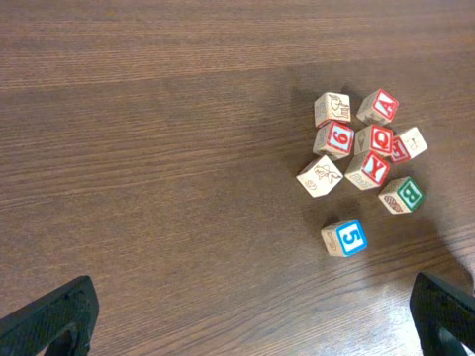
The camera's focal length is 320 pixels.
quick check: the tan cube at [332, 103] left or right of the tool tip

For the tan cube at [332, 103], it's right.

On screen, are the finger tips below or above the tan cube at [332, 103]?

The finger tips appear below the tan cube at [332, 103] in the photo.

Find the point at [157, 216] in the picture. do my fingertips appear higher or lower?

The fingertips are lower in the picture.

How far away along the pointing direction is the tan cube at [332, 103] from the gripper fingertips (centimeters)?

Looks like 27.9 centimeters.

